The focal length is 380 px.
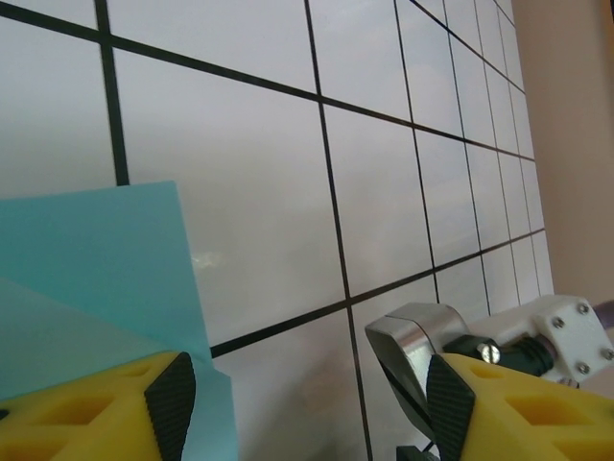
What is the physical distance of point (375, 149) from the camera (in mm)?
219

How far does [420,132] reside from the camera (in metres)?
0.268

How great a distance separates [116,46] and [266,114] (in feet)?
0.197

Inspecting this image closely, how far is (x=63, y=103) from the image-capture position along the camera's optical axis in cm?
10.1

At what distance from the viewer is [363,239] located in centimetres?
19.9

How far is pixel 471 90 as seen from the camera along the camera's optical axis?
0.366m

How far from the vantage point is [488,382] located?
0.241 feet

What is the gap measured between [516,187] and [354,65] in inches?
13.12

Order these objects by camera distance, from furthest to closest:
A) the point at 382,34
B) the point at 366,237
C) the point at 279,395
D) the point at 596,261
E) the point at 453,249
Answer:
1. the point at 596,261
2. the point at 453,249
3. the point at 382,34
4. the point at 366,237
5. the point at 279,395

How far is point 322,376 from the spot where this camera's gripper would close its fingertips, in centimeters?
7.6

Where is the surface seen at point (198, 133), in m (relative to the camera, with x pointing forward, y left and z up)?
(0.132, 0.037, 0.034)

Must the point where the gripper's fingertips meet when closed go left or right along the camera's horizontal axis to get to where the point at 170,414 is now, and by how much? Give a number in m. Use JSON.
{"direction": "left", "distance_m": 0.030}

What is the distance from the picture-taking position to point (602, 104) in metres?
0.544

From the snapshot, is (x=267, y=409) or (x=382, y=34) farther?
(x=382, y=34)

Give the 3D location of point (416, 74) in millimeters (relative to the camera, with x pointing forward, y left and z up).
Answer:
(273, -81, 115)

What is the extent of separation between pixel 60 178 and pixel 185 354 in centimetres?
5.7

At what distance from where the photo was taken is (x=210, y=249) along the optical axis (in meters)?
0.130

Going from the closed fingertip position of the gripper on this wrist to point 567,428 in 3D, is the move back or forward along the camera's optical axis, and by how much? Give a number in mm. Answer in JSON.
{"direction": "back", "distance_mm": 35}

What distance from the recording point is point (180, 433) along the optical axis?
0.088m

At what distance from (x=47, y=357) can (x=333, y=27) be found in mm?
194

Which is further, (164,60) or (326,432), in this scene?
(326,432)

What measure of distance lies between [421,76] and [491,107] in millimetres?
177

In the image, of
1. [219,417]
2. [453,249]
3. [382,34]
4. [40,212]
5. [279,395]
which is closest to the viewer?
[40,212]

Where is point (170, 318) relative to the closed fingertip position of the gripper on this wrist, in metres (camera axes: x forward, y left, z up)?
(0.014, 0.040, 0.010)

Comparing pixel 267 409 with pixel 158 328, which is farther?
pixel 267 409

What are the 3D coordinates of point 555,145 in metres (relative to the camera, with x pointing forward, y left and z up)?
(0.581, -0.388, 0.135)

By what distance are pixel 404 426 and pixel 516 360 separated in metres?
0.124
